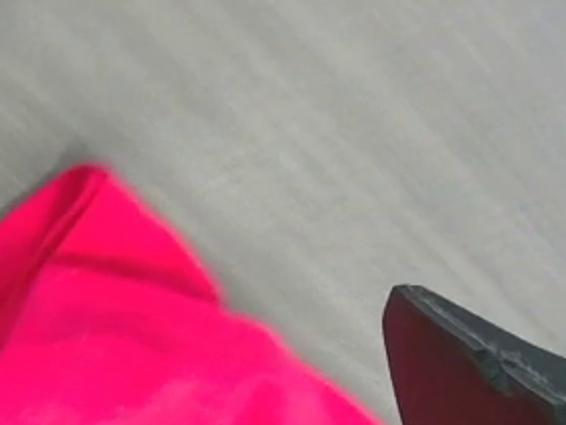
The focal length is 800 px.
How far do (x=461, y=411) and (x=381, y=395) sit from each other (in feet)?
0.755

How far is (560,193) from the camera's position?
1.300 ft

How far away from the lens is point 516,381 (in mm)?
104

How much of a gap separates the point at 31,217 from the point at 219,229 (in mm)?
73

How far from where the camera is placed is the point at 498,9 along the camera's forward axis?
0.371m

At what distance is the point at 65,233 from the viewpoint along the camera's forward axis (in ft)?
0.880

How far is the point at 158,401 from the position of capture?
29.1cm

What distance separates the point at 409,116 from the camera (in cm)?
34.7

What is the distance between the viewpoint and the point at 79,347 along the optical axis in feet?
0.900

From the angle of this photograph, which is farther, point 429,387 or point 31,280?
point 31,280

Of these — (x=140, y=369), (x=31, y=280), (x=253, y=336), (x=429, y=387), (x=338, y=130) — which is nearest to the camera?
(x=429, y=387)

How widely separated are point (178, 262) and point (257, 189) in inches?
1.72

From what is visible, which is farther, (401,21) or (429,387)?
(401,21)

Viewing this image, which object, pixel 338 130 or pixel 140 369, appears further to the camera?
pixel 338 130

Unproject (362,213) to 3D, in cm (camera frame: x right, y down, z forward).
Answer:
(3.2, 0.0, 33.7)

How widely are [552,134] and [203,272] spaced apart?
0.626 ft

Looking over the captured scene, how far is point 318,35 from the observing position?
1.056 ft

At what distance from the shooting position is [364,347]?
13.42 inches

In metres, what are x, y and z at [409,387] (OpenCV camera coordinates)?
(0.022, 0.031, 0.146)

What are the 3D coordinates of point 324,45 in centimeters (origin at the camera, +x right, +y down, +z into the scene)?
(1.6, -6.7, 32.4)

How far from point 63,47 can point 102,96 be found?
0.85 inches

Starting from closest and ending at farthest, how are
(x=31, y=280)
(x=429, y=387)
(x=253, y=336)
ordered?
(x=429, y=387) < (x=31, y=280) < (x=253, y=336)

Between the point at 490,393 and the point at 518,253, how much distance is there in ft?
0.929
